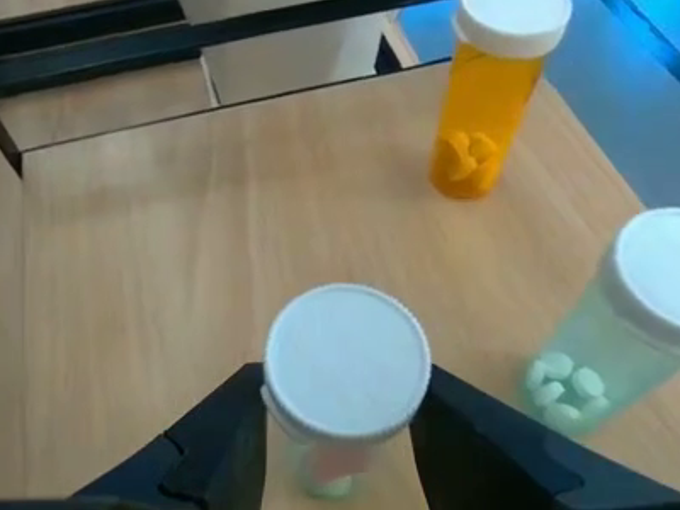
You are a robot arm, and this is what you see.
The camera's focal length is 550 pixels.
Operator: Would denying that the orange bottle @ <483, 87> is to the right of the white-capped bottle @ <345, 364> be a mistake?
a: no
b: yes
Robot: b: yes
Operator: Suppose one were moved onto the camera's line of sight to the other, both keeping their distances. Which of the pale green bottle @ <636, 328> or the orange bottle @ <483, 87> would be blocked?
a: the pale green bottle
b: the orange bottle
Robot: b: the orange bottle
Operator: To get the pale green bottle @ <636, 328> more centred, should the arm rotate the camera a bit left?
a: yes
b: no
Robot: b: no
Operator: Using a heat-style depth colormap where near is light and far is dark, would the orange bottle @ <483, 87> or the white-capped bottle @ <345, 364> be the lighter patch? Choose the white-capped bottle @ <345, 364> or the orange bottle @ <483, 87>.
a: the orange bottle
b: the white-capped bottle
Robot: b: the white-capped bottle
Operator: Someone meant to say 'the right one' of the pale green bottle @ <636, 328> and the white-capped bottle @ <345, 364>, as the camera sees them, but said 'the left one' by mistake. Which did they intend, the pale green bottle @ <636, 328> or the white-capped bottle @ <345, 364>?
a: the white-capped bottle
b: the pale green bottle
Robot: b: the pale green bottle
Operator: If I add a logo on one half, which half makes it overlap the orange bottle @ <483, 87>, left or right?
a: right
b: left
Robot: a: right
